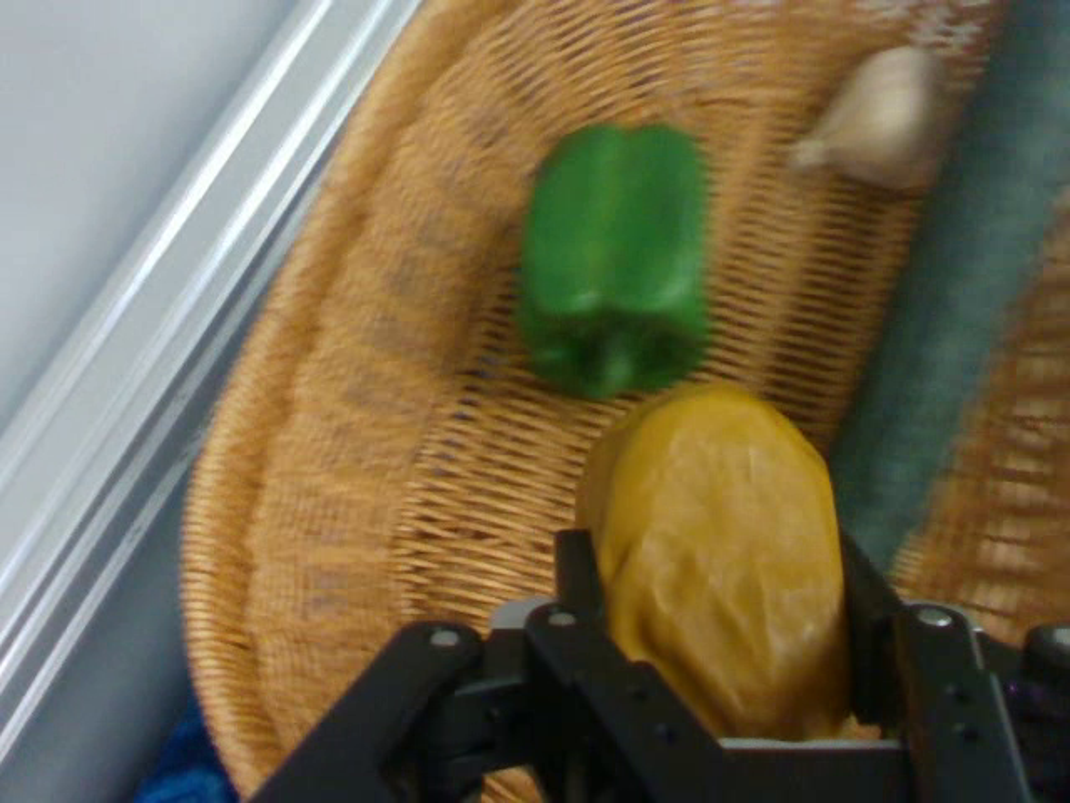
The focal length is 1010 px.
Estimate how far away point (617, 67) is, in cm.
39.6
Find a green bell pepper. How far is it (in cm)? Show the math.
Pixel: (616, 256)
Edge pixels: (613, 124), (613, 397)
Span in pixels = 397 - 124 = 273 px
Physical span ≈ 8.9 cm
Depth = focal length × physical span / span in pixels = 1010 × 8.9 / 273 = 32.9 cm
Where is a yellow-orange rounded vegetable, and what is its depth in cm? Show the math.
Pixel: (719, 546)
Edge pixels: (601, 578), (839, 554)
Span in pixels = √((839 - 601)² + (578 - 554)²) = 239 px
Physical span ≈ 3.8 cm
Depth = focal length × physical span / span in pixels = 1010 × 3.8 / 239 = 16.1 cm
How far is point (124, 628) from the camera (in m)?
0.499
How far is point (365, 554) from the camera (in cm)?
35.1
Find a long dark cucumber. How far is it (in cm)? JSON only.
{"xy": [953, 317], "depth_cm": 28.9}
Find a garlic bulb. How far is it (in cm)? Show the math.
Pixel: (873, 116)
Edge pixels: (865, 180), (891, 49)
Span in pixels = √((891 - 865)² + (180 - 49)²) = 134 px
Physical span ≈ 4.4 cm
Depth = focal length × physical span / span in pixels = 1010 × 4.4 / 134 = 33.2 cm
